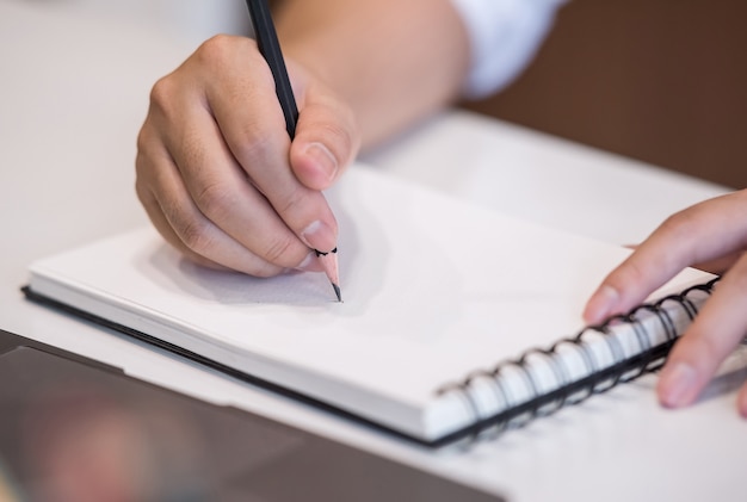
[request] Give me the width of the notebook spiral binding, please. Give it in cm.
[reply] 1.8 cm
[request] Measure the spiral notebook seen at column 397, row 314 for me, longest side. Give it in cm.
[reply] 19.9 cm
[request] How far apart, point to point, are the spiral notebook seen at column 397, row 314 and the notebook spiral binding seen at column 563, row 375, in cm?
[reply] 5.6 cm
